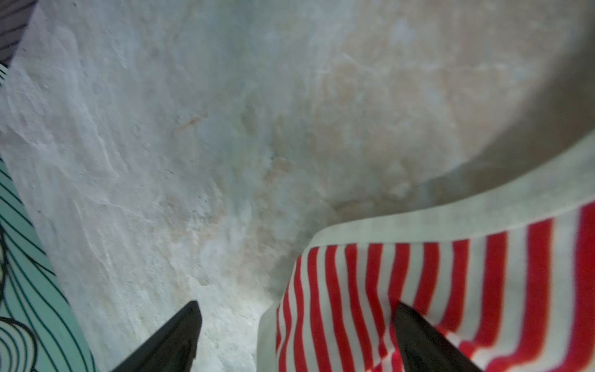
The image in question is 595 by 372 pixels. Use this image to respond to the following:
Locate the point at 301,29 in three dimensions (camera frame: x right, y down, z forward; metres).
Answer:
(0.004, -0.066, 0.091)

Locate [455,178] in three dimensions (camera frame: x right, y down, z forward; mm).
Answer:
(63, -4, 81)

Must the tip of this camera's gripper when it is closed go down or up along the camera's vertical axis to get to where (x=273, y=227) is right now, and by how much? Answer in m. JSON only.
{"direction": "up", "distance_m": 0.032}

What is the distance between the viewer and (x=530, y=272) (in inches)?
2.71

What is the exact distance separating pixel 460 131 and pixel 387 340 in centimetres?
8.6

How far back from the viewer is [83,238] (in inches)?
8.15

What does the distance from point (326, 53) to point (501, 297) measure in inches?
4.26

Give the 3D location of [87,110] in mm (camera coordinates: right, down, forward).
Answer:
(-160, -58, 161)

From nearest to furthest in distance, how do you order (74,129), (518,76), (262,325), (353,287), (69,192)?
(518,76) < (353,287) < (262,325) < (74,129) < (69,192)

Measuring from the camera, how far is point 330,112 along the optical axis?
94mm

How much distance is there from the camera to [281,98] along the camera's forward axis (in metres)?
0.101

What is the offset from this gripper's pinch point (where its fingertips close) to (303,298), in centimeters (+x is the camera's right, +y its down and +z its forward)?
(0.6, 0.2, 1.6)

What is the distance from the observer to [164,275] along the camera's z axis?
6.58 inches

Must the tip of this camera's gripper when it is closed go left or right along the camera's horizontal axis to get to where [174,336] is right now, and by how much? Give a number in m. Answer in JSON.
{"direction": "left", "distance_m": 0.041}

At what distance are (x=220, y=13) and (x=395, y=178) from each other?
112 mm

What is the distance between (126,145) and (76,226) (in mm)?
127

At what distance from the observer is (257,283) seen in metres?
0.131

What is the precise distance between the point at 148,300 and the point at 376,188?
8.23 inches

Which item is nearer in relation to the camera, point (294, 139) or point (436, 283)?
point (436, 283)

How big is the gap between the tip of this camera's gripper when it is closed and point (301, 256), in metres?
0.026

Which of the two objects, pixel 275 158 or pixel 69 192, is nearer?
pixel 275 158

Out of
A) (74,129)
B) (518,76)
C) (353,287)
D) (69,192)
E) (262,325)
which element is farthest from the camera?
(69,192)

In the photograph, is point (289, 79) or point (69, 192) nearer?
point (289, 79)

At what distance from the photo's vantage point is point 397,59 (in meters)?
0.080

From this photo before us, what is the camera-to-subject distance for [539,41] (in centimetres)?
6.5

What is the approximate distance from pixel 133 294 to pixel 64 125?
0.150 meters

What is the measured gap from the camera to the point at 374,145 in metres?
0.089
